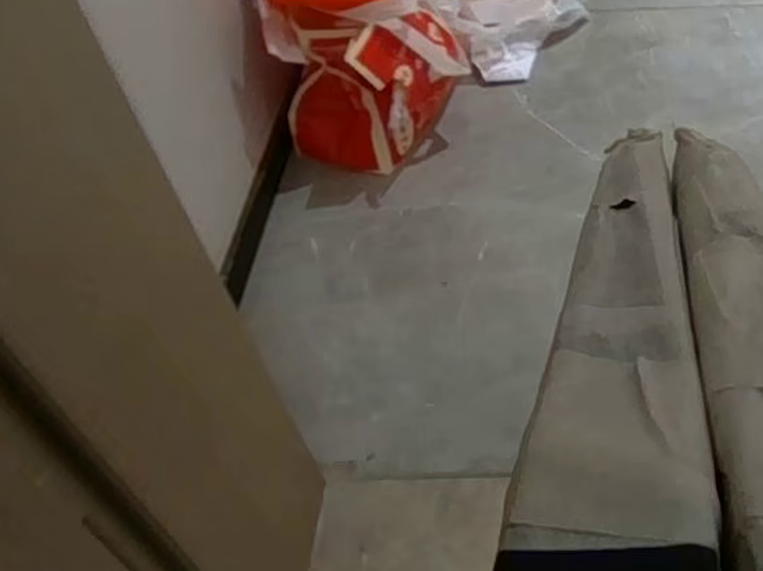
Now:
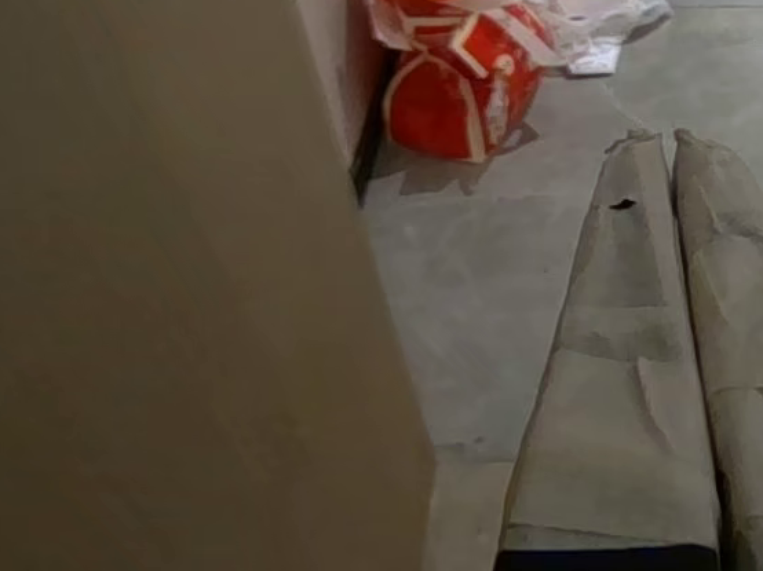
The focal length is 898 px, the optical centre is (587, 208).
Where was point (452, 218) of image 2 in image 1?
[357, 231]
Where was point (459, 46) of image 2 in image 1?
[353, 58]
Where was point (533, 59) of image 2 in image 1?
[435, 69]
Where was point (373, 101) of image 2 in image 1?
[280, 114]
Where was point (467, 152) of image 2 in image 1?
[375, 163]
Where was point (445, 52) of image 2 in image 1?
[342, 65]
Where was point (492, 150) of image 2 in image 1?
[400, 161]
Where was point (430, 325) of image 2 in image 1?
[328, 341]
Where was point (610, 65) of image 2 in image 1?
[525, 71]
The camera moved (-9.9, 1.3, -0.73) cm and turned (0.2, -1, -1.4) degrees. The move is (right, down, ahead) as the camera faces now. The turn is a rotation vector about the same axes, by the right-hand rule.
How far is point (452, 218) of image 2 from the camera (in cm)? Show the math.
Match in image 1: (357, 231)
Lens distortion: small
Without the rotation = (357, 231) rotated by (-0.2, 1, 1.4) degrees = (373, 229)
Shift in x = 373 - 452 = -79 px
Pixels from centre = 373 - 587 = -214 px
Depth = (focal length * move right - pixels from centre * move ahead) / shift = (898 * (-9.9) - (-214) * (-0.73)) / (-79) = (-8890.2 - 156.22) / (-79) = -9046.42 / (-79) = 114.5 cm
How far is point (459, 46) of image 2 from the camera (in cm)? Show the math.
Match in image 1: (353, 58)
Lens distortion: small
Without the rotation = (353, 58) rotated by (-0.2, 1, 1.4) degrees = (373, 56)
Shift in x = 373 - 459 = -86 px
Pixels from centre = 373 - 587 = -214 px
Depth = (focal length * move right - pixels from centre * move ahead) / shift = (898 * (-9.9) - (-214) * (-0.73)) / (-86) = (-8890.2 - 156.22) / (-86) = -9046.42 / (-86) = 105.2 cm
